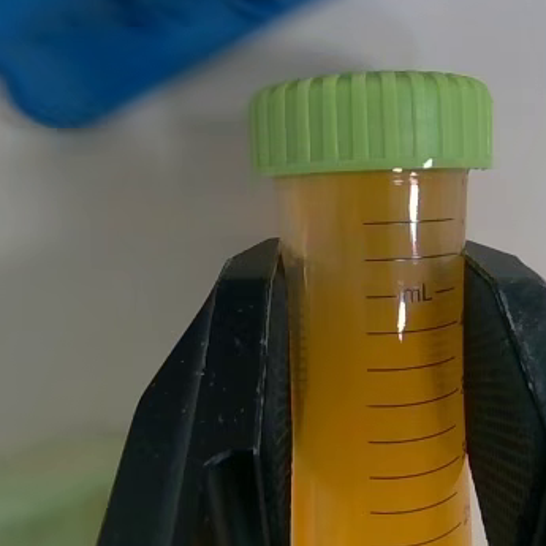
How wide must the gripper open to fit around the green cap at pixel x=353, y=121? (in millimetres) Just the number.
12
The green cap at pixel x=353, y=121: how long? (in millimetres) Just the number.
32
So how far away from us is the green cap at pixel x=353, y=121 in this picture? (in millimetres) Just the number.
78
